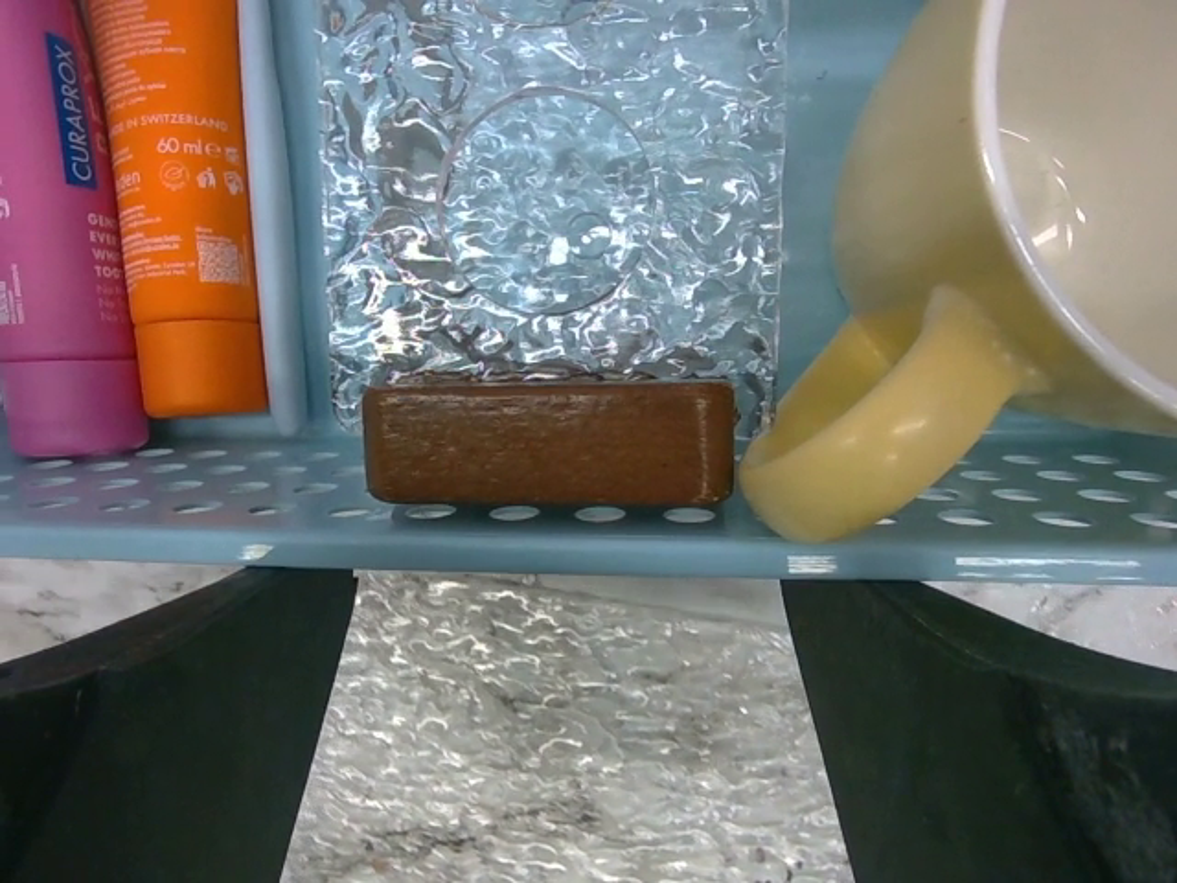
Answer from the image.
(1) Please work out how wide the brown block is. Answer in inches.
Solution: 0.7in
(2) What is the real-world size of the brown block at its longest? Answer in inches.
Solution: 2.2in
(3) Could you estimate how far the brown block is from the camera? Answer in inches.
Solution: 4.2in
